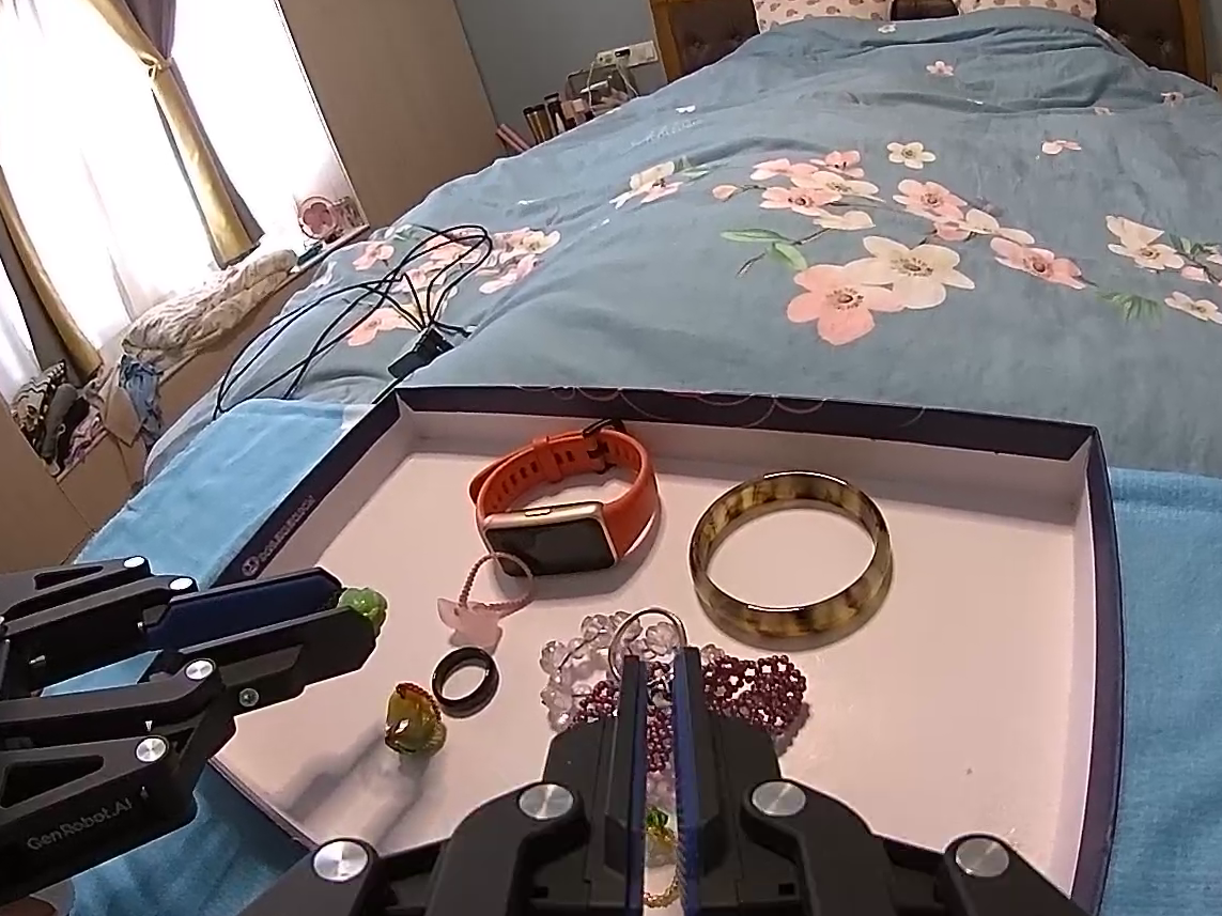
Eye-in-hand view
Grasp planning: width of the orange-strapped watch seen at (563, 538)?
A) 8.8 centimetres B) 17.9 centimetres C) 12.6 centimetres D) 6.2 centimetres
D)
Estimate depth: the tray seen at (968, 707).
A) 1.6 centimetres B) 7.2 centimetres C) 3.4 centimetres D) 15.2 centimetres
D)
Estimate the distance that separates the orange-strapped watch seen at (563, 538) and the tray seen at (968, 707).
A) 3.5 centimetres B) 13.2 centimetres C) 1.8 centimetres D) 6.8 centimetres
B)
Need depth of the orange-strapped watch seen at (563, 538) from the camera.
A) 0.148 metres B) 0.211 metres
B)
